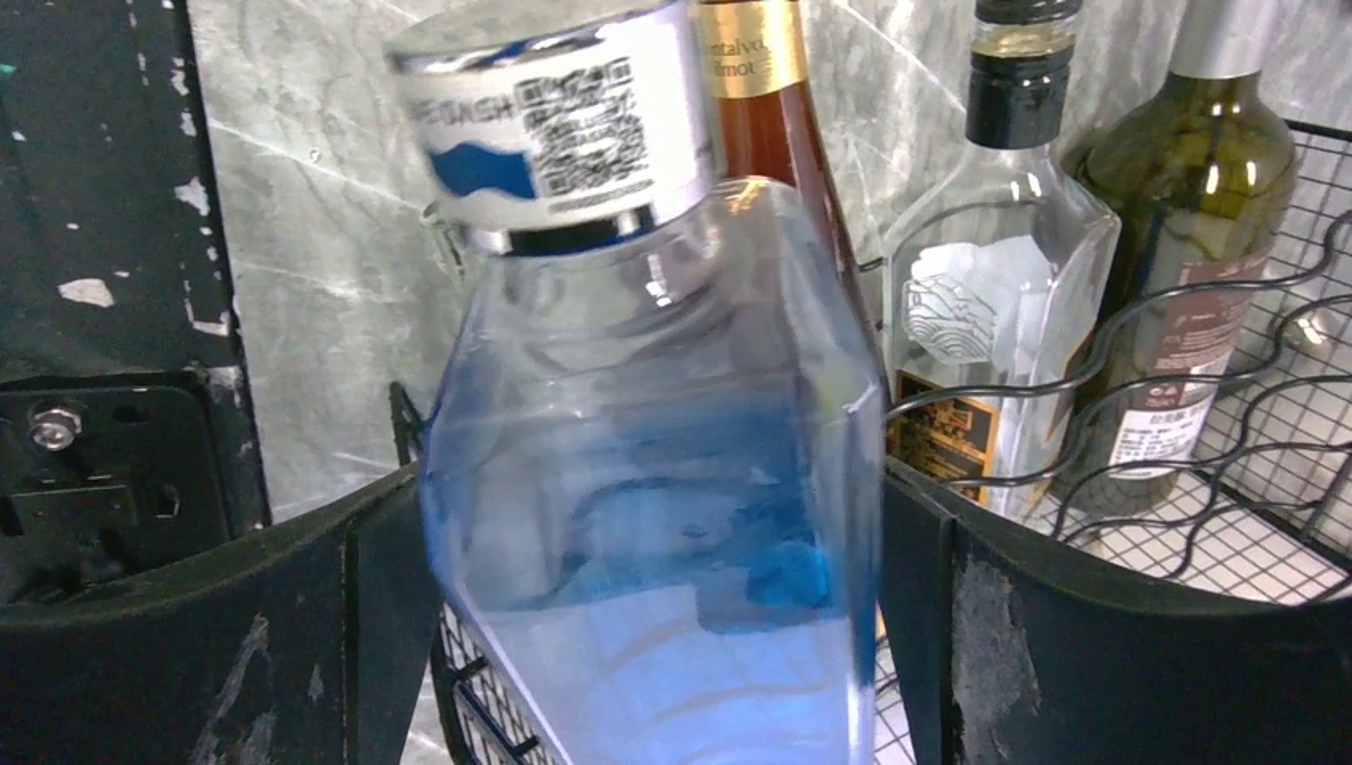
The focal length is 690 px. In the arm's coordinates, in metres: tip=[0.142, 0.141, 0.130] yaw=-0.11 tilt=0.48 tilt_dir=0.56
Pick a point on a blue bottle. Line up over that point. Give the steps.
Blue bottle: pixel (638, 319)
Going straight down, the gripper lands at: (661, 466)
Offset right in the image ~ -0.013 m
Offset up in the image ~ 0.053 m
Image right, in the arm's axes = (cos(yaw), sin(yaw)) = (cos(-0.11), sin(-0.11)) = (0.994, -0.110)
Image up, in the arm's axes = (-sin(yaw), cos(yaw)) = (0.110, 0.994)
Move = offset right * image right + offset up * image up = -0.013 * (0.994, -0.110) + 0.053 * (0.110, 0.994) = (-0.007, 0.054) m
New position = tip + move = (0.142, 0.141) + (-0.007, 0.054) = (0.135, 0.195) m
Distance to move = sqrt((-0.007)**2 + 0.054**2) = 0.054 m
Lined up to begin with (within 0.02 m)? 0.054 >= 0.02, so no
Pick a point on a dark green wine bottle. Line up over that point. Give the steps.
Dark green wine bottle: pixel (1196, 209)
Going straight down, the gripper lands at: (661, 466)
Offset right in the image ~ 0.242 m
Offset up in the image ~ 0.006 m
Image right, in the arm's axes = (cos(yaw), sin(yaw)) = (cos(-0.11), sin(-0.11)) = (0.994, -0.110)
Image up, in the arm's axes = (-sin(yaw), cos(yaw)) = (0.110, 0.994)
Move = offset right * image right + offset up * image up = 0.242 * (0.994, -0.110) + 0.006 * (0.110, 0.994) = (0.241, -0.021) m
New position = tip + move = (0.142, 0.141) + (0.241, -0.021) = (0.383, 0.120) m
Distance to move = sqrt(0.241**2 + (-0.021)**2) = 0.242 m
Lined up to begin with (within 0.02 m)? 0.242 >= 0.02, so no
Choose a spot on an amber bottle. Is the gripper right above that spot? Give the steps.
Amber bottle: pixel (767, 96)
Going straight down, the gripper lands at: (661, 466)
Offset right in the image ~ 0.059 m
Offset up in the image ~ 0.058 m
Image right, in the arm's axes = (cos(yaw), sin(yaw)) = (cos(-0.11), sin(-0.11)) = (0.994, -0.110)
Image up, in the arm's axes = (-sin(yaw), cos(yaw)) = (0.110, 0.994)
Move = offset right * image right + offset up * image up = 0.059 * (0.994, -0.110) + 0.058 * (0.110, 0.994) = (0.065, 0.051) m
New position = tip + move = (0.142, 0.141) + (0.065, 0.051) = (0.207, 0.192) m
Distance to move = sqrt(0.065**2 + 0.051**2) = 0.083 m
Lined up (within 0.02 m)? 0.083 >= 0.02, so no
